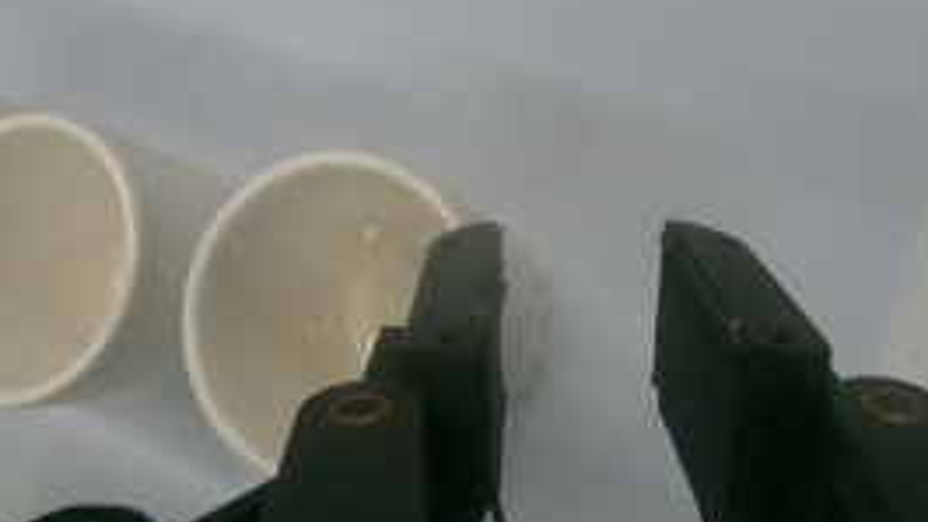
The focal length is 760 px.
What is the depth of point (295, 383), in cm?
16.7
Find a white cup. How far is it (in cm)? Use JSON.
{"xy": [54, 222], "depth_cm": 18.8}
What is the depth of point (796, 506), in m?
0.075
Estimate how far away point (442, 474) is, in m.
0.078
